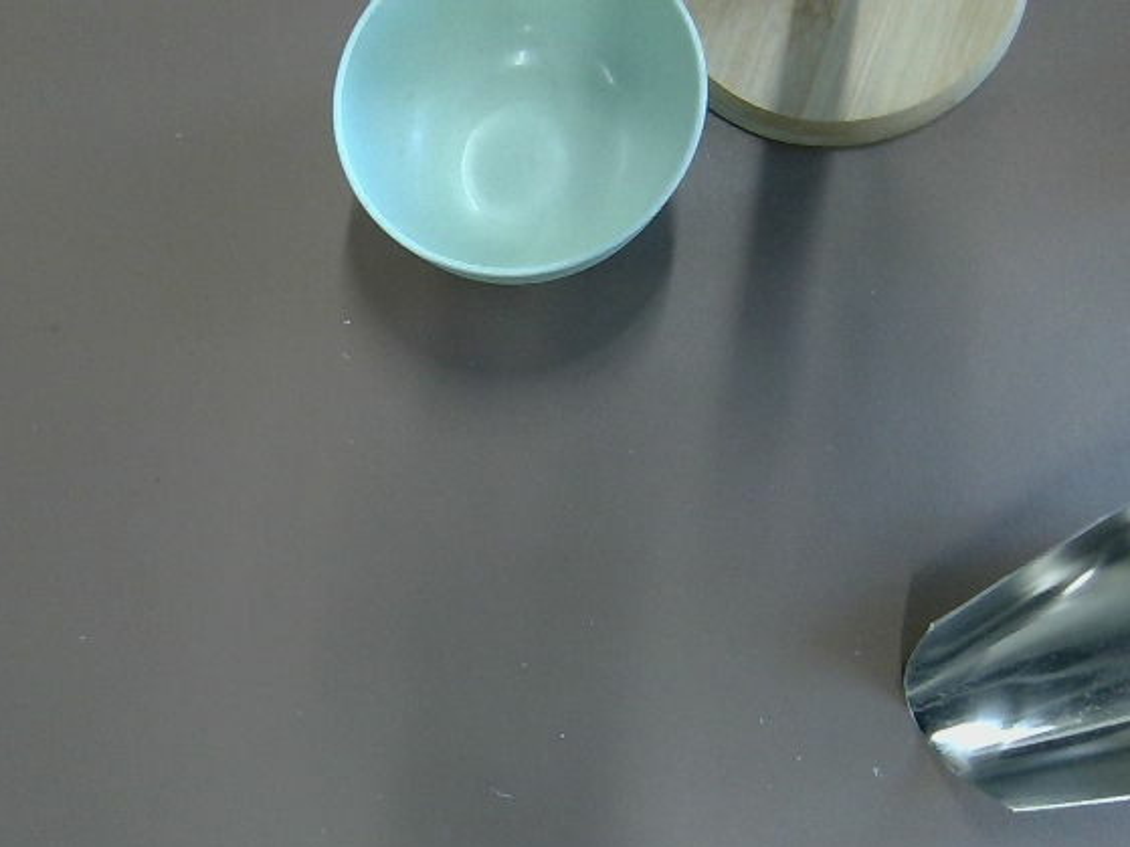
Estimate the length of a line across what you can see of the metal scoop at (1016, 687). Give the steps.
Real span ≈ 8.3 cm
Edges: (1016, 571), (1016, 809)
Apparent span = 809 − 571 = 238 px
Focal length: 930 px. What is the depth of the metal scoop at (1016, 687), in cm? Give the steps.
Distance = focal length × real span ÷ apparent span = 930 × 8.3 ÷ 238 = 32.4 cm
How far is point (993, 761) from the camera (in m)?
0.328
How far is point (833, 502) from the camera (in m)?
0.356
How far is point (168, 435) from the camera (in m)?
0.396
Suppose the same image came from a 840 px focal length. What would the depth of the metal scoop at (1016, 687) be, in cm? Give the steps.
Distance = focal length × real span ÷ apparent span = 840 × 8.3 ÷ 238 = 29.3 cm
